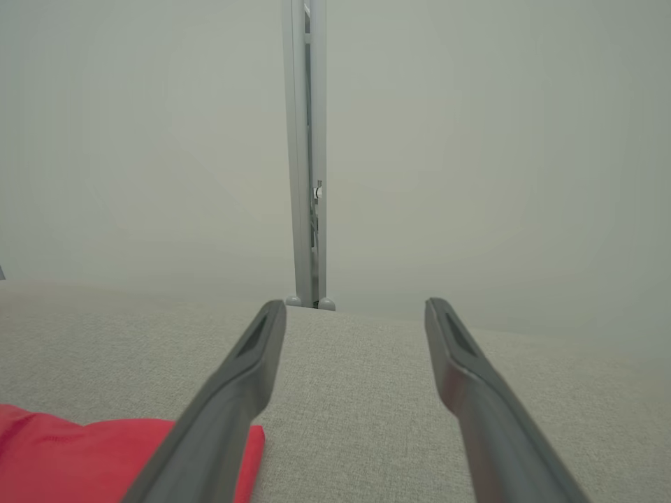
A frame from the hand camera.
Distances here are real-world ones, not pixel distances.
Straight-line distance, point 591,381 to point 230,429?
15.3 inches

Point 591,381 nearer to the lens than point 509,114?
yes

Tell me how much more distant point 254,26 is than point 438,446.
14.9 inches

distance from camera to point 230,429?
2.8 inches

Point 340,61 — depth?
24.4 inches

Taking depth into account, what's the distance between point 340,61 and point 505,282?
20.6 inches

